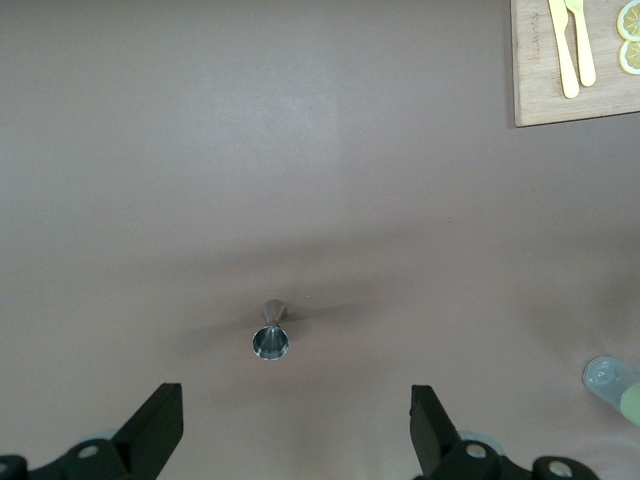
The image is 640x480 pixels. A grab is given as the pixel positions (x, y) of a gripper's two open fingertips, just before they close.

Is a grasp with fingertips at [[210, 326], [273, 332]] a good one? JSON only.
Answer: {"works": false, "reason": "finger_hits_object"}

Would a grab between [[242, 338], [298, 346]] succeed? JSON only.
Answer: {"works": true}

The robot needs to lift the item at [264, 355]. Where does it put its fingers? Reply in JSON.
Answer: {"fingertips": [[247, 346], [296, 334]]}

